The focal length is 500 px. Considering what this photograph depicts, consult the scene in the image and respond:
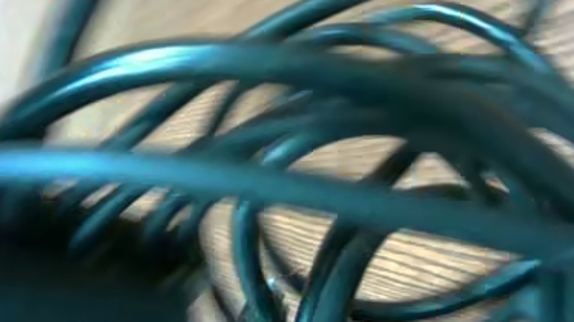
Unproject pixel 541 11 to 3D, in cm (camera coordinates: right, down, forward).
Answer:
(13.6, -8.0, 25.5)

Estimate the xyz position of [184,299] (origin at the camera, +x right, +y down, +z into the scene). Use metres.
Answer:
(-0.015, 0.021, 0.077)

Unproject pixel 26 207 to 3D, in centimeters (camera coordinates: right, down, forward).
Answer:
(-3.6, 0.6, 7.1)

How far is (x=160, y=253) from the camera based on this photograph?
3.14 inches

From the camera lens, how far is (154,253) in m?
0.079

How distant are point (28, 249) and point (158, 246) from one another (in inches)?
0.72

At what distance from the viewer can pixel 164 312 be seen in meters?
0.075

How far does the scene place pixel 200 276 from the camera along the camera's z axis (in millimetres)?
82

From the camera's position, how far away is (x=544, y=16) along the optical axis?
25.3cm

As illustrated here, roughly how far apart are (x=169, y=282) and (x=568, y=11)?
0.250 metres

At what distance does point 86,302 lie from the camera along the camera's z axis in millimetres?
68

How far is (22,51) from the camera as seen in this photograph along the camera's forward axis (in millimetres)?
821

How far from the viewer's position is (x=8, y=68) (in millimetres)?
814

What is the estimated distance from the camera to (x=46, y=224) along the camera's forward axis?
73 mm
